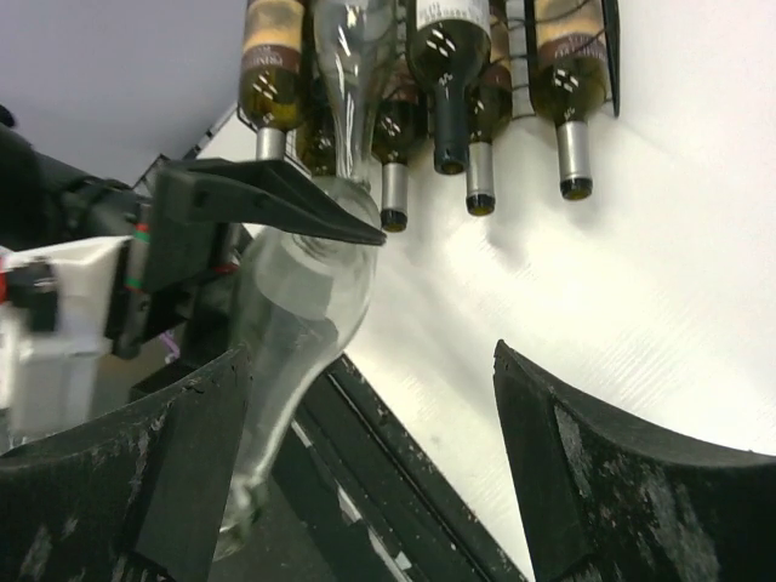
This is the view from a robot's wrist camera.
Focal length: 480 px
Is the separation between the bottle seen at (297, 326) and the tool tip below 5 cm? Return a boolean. False
